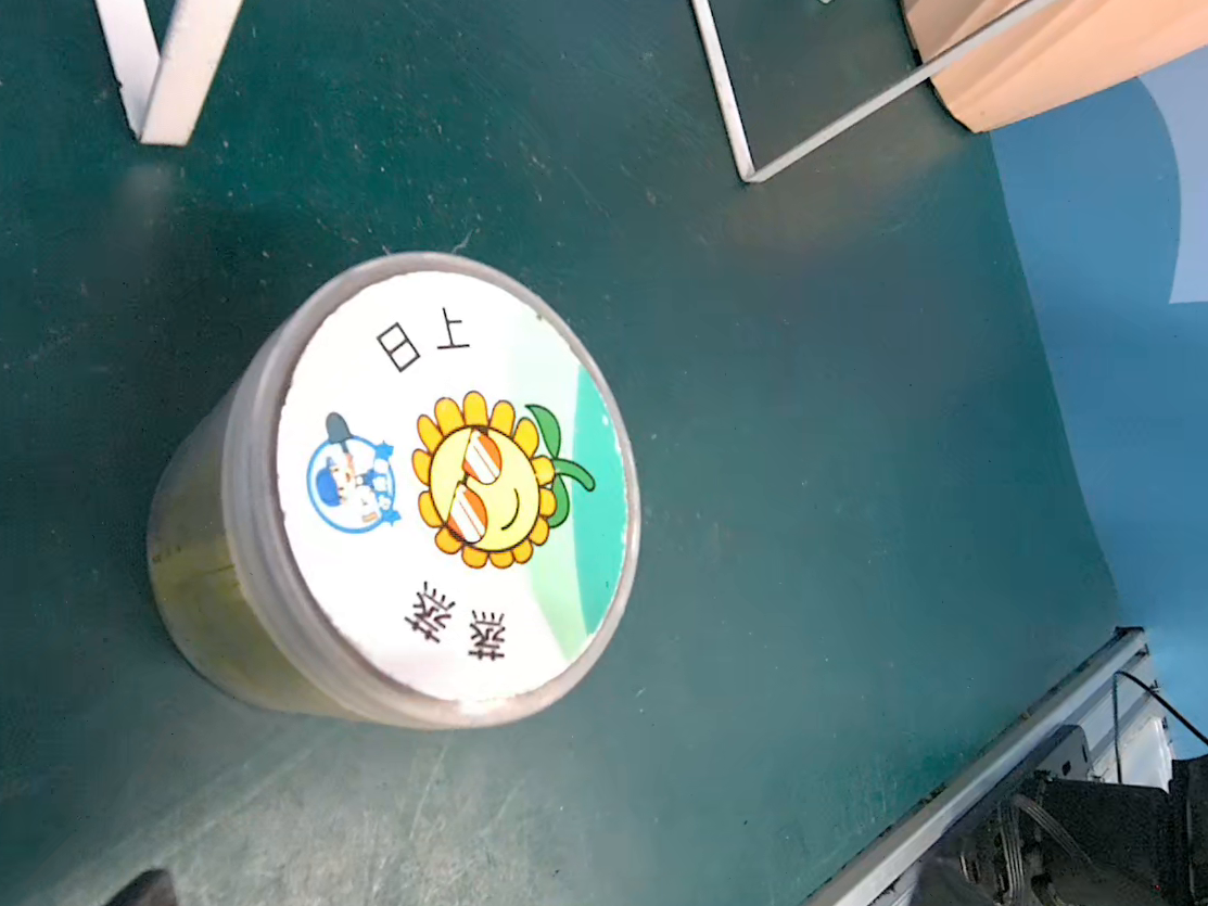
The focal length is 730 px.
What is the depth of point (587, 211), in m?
0.282
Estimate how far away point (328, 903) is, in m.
0.180
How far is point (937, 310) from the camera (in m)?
0.467
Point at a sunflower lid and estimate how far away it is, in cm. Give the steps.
Location: (454, 459)
Edges: (361, 291), (548, 683)
Span in pixels = sqrt((548 - 361)^2 + (683 - 291)^2) = 434 px
Physical span ≈ 7.2 cm
Depth = focal length * physical span / span in pixels = 730 * 7.2 / 434 = 12.1 cm
